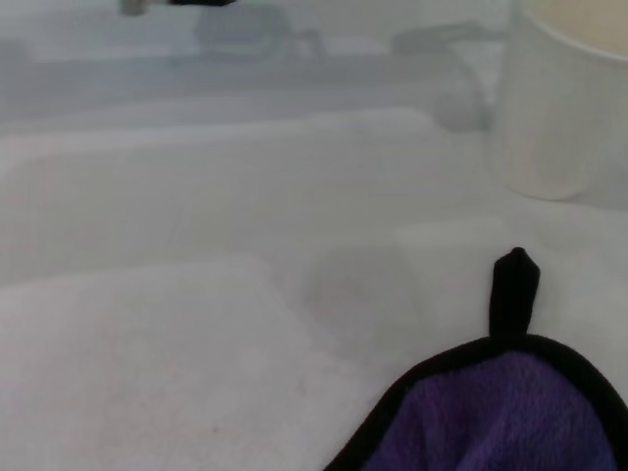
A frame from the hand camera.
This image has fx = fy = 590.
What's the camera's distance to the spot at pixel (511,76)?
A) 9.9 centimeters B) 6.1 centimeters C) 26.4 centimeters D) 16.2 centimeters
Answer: C
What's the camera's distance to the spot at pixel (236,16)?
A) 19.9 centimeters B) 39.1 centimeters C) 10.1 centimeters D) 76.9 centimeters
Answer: B
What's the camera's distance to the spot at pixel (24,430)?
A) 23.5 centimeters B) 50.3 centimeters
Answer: A
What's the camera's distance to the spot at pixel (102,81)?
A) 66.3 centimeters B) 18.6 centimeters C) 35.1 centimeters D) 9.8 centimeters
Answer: C
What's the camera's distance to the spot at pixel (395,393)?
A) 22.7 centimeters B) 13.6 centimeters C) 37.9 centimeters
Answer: A
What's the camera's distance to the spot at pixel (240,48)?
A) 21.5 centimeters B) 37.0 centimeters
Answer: B
